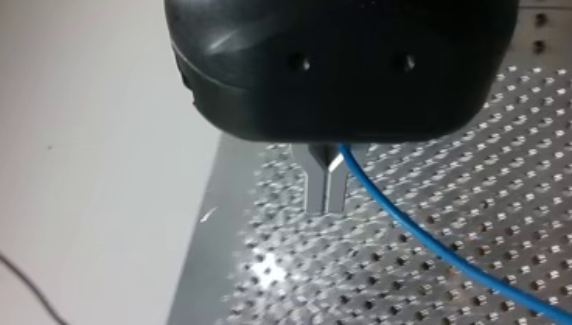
estimated 3D distance, the surface at (184, 156) to the surface at (131, 288) (mm): 140
camera-to-surface at (184, 156) distance (mm): 491
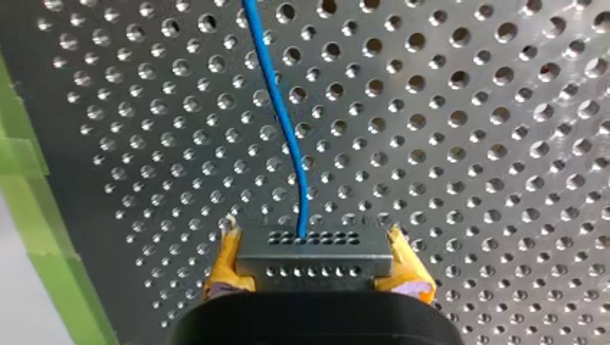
estimated 3D distance, the surface at (282, 199) to the surface at (548, 183) (mm): 147
camera-to-surface at (471, 217) distance (mm): 248
